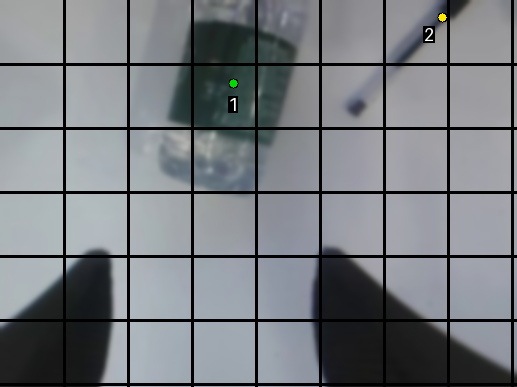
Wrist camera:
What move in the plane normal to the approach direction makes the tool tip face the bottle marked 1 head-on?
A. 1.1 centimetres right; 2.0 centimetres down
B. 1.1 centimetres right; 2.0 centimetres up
B
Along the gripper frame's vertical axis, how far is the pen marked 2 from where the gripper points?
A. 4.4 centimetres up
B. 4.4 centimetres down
A
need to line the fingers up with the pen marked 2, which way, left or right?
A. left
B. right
B
